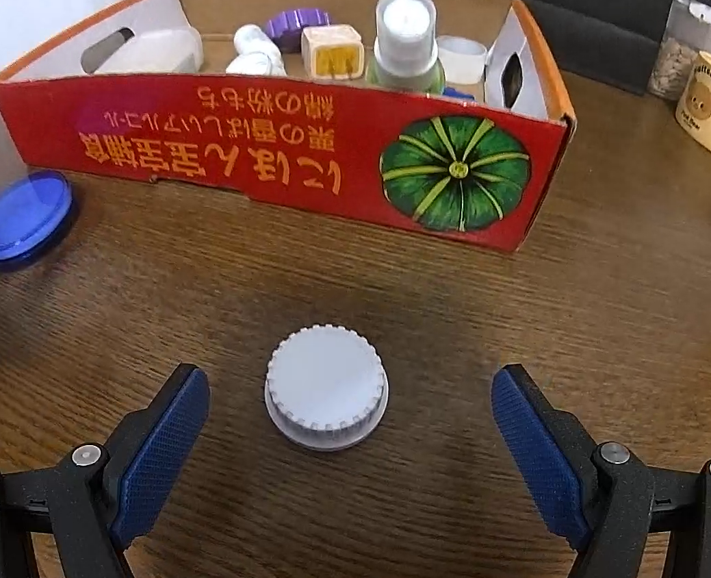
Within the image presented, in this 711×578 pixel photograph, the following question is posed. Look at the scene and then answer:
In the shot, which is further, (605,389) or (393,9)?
(605,389)

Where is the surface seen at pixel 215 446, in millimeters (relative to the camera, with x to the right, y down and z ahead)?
(-46, 53, 127)

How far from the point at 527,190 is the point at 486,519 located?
0.121 metres

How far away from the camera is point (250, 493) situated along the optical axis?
11.9cm

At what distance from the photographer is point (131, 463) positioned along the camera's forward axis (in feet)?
0.230

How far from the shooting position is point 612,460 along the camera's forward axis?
0.070m

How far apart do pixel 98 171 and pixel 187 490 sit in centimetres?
18.8

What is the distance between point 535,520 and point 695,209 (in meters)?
0.239

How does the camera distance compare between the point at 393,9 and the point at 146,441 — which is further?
the point at 393,9

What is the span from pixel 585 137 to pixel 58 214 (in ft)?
1.113

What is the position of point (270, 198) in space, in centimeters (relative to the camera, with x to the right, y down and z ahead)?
(-4.0, -4.3, 19.3)

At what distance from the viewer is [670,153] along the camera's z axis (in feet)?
0.848

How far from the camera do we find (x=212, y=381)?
0.465 ft

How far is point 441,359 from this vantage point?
0.494ft

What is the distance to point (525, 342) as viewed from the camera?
15.5 cm

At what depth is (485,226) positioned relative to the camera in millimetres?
173

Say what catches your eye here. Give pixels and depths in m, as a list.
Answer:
- white ribbed cap (326, 387): 0.125 m
- blue lid (23, 216): 0.169 m

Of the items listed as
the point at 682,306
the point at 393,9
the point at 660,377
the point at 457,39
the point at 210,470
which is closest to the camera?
the point at 393,9
